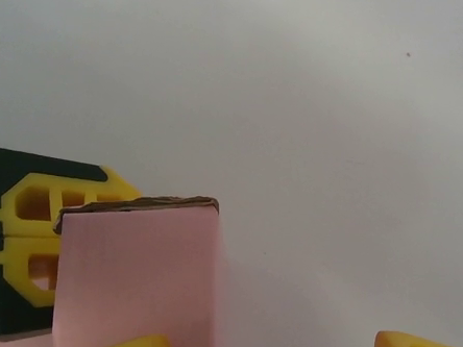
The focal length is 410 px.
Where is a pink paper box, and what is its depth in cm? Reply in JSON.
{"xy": [137, 272], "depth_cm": 9.7}
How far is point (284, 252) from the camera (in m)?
0.200
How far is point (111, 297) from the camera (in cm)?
9.8
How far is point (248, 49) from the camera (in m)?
0.232
